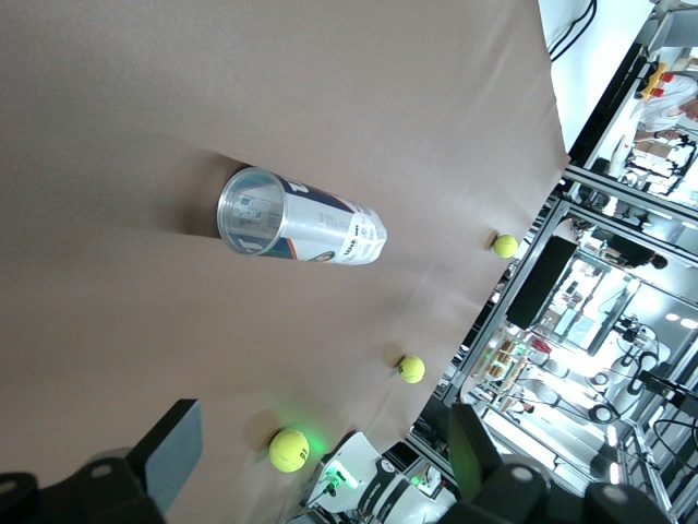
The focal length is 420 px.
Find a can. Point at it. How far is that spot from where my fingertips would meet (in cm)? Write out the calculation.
Where the fingertips would meet: at (325, 426), depth ~ 16.4 cm
Can: at (300, 218), depth ~ 36.5 cm
Ahead = object depth - fingertip depth = 36.5 - 16.4 = 20.1 cm
Right of the fingertips ~ -3.5 cm
Down from the fingertips ~ -10.3 cm
Total distance = sqrt(ahead**2 + right**2 + down**2) = sqrt(20.1**2 + (-3.5)**2 + (-10.3)**2) = 22.9 cm
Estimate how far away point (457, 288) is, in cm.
117.3
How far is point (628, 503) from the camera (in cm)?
9.2
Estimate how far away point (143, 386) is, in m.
0.415
